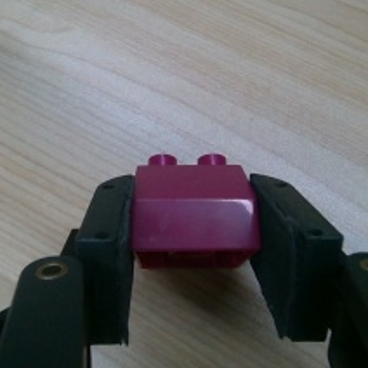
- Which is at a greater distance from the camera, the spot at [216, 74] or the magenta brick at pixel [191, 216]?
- the spot at [216, 74]
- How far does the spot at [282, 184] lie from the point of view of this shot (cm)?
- 9.1 cm
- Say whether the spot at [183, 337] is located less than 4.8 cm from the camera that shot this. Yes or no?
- no
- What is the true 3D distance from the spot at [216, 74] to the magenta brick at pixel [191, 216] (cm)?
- 7.9 cm
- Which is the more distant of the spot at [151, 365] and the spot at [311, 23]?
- the spot at [311, 23]
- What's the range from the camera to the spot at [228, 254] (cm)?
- 9.8 cm
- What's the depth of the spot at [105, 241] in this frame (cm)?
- 6.8 cm
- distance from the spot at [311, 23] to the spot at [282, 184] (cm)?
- 9.4 cm
